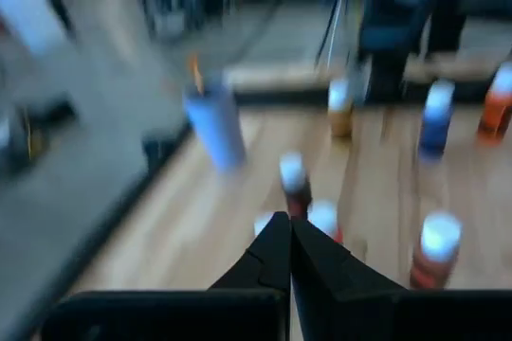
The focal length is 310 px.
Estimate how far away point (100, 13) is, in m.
5.01
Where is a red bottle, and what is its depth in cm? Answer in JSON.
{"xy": [294, 176], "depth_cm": 33.9}
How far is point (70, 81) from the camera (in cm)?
365.5
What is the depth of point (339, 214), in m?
0.40
